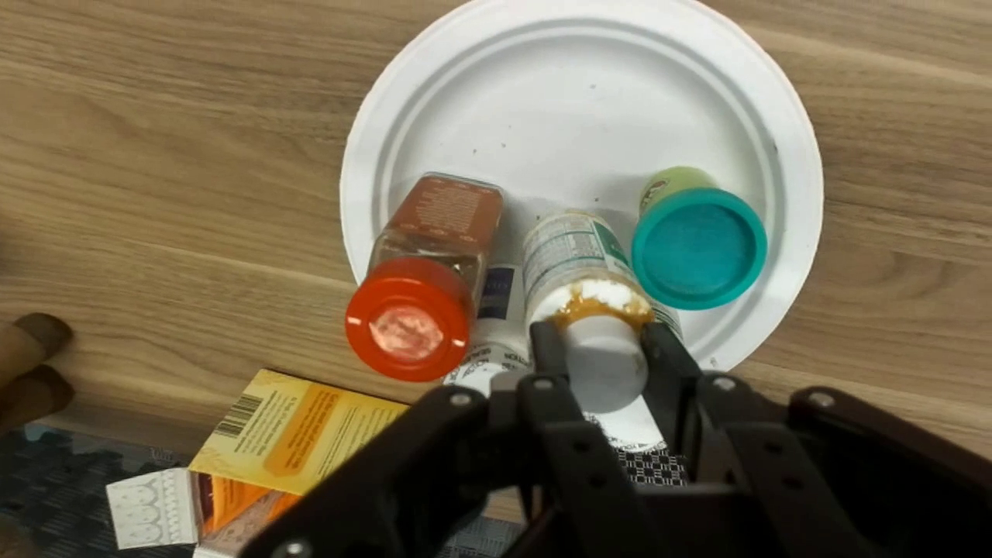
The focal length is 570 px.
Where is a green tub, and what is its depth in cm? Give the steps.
Pixel: (700, 248)
Edges: (636, 229), (766, 254)
Span in pixels = sqrt((766 - 636)^2 + (254 - 229)^2) = 132 px
Actual span ≈ 5.1 cm
Distance = focal length * actual span / span in pixels = 570 * 5.1 / 132 = 22.0 cm
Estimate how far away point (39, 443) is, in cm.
60.8
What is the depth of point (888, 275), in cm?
27.7
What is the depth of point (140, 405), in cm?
39.1
